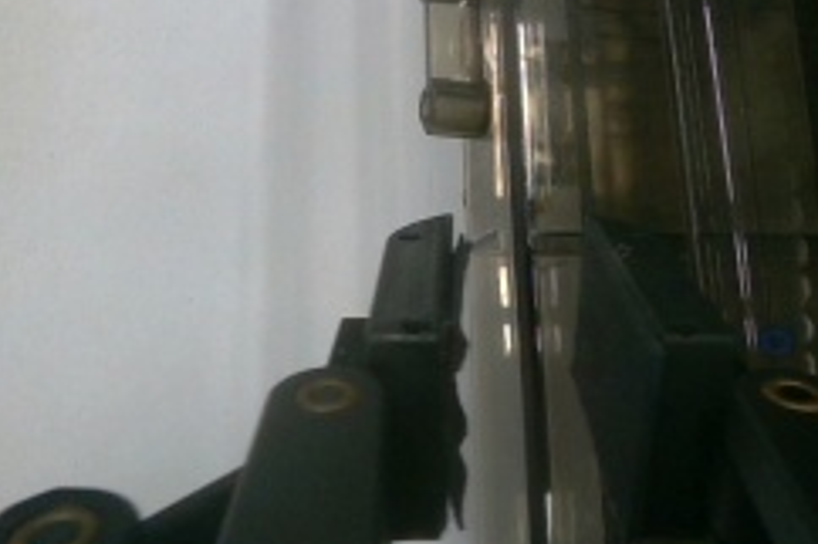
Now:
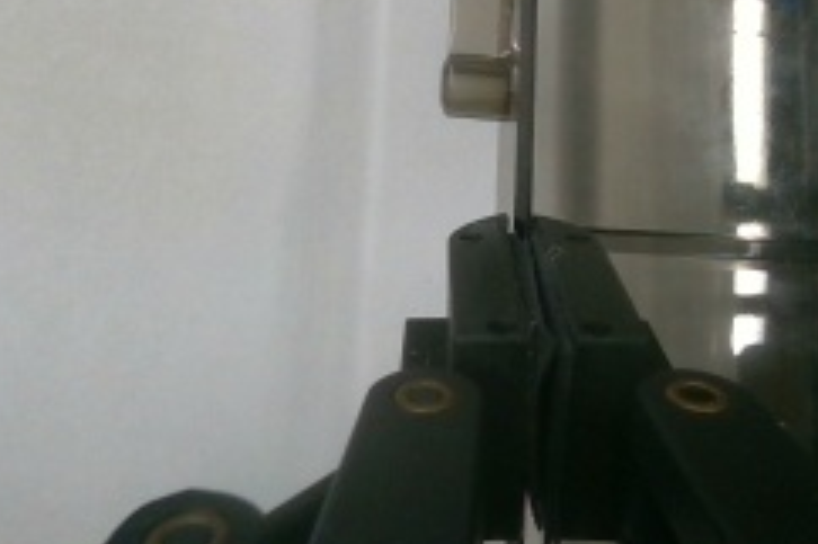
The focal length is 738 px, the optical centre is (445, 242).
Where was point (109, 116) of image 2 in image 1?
out of view
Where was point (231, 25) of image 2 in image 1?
out of view
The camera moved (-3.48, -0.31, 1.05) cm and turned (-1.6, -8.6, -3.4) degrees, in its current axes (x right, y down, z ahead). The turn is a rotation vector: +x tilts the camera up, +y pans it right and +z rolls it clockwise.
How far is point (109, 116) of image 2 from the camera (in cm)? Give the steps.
Match in image 1: out of view, so can't triangulate
Depth by eye ≈ 19.2 cm
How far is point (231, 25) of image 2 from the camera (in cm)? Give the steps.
Match in image 1: out of view, so can't triangulate
Depth by eye ≈ 19.8 cm
